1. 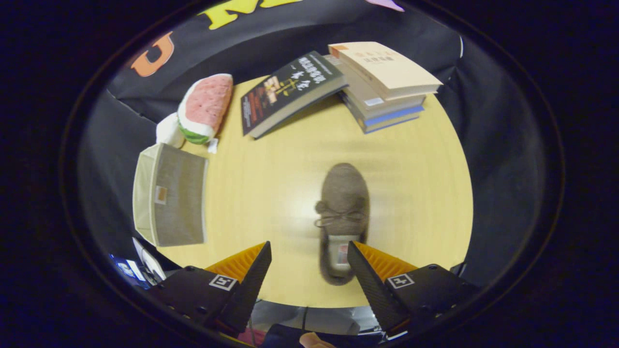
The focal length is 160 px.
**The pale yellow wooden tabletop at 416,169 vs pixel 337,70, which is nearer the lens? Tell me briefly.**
Pixel 337,70, by the look of it.

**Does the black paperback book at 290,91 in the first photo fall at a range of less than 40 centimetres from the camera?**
yes

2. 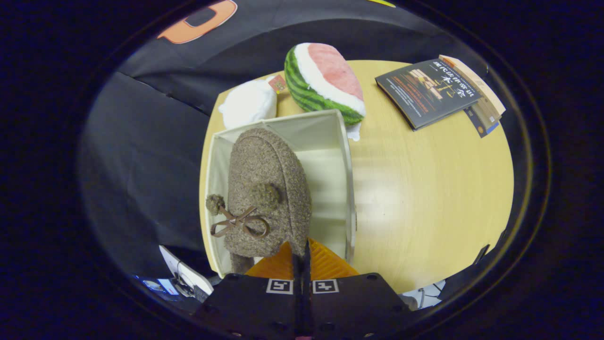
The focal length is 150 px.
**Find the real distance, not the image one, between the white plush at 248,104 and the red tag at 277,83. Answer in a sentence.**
That's roughly 9.4 centimetres.

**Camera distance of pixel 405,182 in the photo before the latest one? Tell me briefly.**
Around 28.4 centimetres.

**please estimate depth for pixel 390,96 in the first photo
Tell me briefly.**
Maybe 23.2 centimetres.

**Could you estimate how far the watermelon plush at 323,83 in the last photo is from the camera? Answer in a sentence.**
Its depth is about 21.7 centimetres.

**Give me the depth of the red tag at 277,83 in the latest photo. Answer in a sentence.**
It's roughly 29.8 centimetres from the lens.

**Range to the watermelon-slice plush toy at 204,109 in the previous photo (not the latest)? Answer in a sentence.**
I'd estimate 30.9 centimetres.

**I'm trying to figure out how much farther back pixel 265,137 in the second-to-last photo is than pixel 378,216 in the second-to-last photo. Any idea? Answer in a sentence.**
Pixel 265,137 in the second-to-last photo is 8.1 centimetres farther back.

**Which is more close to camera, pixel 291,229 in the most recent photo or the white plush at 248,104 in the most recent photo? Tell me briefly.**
Pixel 291,229 in the most recent photo, it seems.

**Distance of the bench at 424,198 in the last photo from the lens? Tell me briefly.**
24.7 centimetres.

